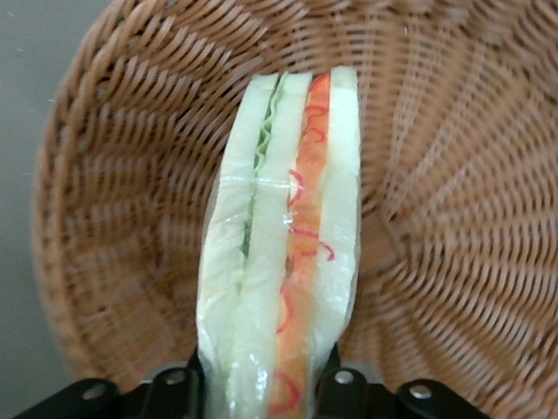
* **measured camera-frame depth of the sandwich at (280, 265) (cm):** 14
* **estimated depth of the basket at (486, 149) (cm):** 20
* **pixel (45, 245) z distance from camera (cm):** 20
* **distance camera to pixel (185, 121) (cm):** 22
